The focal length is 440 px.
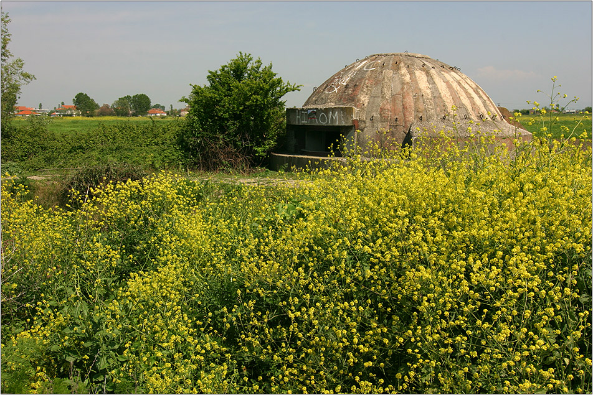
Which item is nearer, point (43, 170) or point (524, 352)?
point (524, 352)

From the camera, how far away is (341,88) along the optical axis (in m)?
15.2

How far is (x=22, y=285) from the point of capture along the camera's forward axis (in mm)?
5219

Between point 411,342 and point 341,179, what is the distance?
2939 millimetres

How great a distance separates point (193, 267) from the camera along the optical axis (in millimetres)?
5055

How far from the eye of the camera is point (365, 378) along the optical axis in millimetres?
3719

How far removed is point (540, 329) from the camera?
2.95 m

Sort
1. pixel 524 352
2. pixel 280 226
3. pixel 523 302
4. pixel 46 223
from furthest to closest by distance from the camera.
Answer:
pixel 46 223
pixel 280 226
pixel 523 302
pixel 524 352

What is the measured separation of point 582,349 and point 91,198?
10.3 m

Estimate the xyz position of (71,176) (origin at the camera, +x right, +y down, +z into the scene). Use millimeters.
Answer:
(-5724, -524, 11328)

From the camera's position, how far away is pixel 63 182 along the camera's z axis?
1150 cm

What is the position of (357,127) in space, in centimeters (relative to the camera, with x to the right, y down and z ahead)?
(193, -221, 1409)

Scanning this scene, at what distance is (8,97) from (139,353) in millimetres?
19947

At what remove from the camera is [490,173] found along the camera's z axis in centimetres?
454

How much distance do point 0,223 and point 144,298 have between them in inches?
122

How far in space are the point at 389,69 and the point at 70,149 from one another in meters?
12.1

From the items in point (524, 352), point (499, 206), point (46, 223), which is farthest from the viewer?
point (46, 223)

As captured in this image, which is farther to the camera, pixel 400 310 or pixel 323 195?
pixel 323 195

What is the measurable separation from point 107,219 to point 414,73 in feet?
36.7

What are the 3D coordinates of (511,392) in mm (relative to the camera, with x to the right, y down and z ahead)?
(1418, 1292, 2936)

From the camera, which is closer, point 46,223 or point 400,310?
point 400,310

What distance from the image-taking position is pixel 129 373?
12.1 feet

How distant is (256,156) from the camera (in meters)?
16.6
